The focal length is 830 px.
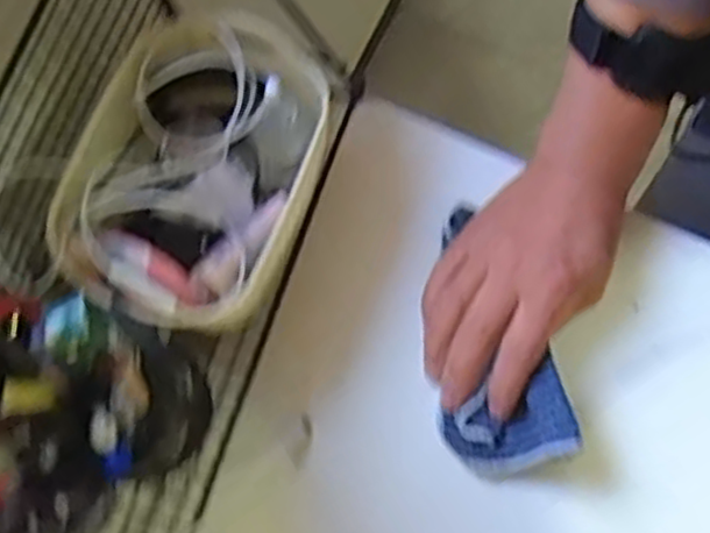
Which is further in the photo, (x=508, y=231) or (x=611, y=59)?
(x=508, y=231)

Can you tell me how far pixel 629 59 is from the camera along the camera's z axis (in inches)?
15.98

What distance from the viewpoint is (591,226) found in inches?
17.31

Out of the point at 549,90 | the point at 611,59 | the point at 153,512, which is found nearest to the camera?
the point at 611,59

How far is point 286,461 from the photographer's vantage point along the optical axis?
0.459 metres

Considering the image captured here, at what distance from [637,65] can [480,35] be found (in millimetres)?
1010

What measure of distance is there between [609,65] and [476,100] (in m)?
0.954

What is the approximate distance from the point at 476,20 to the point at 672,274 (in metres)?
0.989

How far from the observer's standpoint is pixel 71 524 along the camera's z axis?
1.319 feet

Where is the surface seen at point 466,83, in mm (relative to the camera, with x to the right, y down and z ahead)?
(181, -299, 1359)

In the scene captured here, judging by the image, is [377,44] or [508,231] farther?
[377,44]

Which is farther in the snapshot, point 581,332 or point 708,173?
point 708,173

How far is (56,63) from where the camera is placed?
37.8 centimetres

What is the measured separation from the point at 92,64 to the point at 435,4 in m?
1.079

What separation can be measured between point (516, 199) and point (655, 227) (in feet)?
0.310

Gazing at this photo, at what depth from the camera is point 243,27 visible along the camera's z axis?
1.393 feet

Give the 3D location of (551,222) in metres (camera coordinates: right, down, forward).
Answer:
(0.104, -0.023, 0.443)

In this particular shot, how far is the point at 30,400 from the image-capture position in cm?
35.4

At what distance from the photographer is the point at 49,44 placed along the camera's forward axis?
367 mm

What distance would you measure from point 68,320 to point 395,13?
3.811 ft

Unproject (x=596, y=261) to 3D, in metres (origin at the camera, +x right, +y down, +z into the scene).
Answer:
(0.127, -0.003, 0.439)

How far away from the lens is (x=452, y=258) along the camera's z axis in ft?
1.523

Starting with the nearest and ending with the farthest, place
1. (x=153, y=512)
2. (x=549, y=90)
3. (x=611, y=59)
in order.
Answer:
(x=611, y=59), (x=153, y=512), (x=549, y=90)
